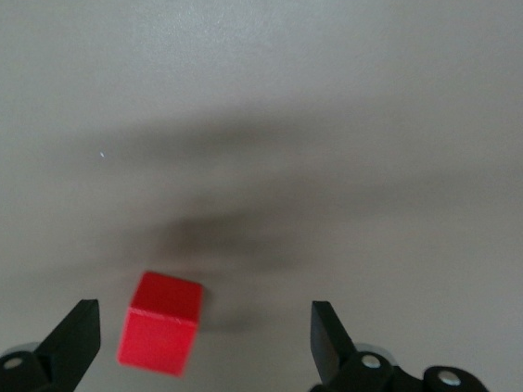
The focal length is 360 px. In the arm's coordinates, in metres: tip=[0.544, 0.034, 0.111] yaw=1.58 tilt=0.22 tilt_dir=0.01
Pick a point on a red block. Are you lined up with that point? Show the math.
Red block: at (162, 322)
Spot straight below the gripper: (214, 214)
Error right in the image ≈ -0.033 m
Error up in the image ≈ -0.054 m
Image right, in the arm's axes = (cos(yaw), sin(yaw)) = (cos(1.58), sin(1.58)) = (-0.009, 1.000)
Image up, in the arm's axes = (-sin(yaw), cos(yaw)) = (-1.000, -0.009)
Move = error right × image right + error up × image up = -0.033 × (-0.009, 1.000) + (-0.054) × (-1.000, -0.009) = (0.054, -0.033) m
Goal = tip + move = (0.544, 0.034) + (0.054, -0.033) = (0.598, 0.001) m
Distance to move = √(0.054² + (-0.033)²) = 0.063 m
Lined up (within 0.02 m)? 0.063 ≥ 0.02, so no
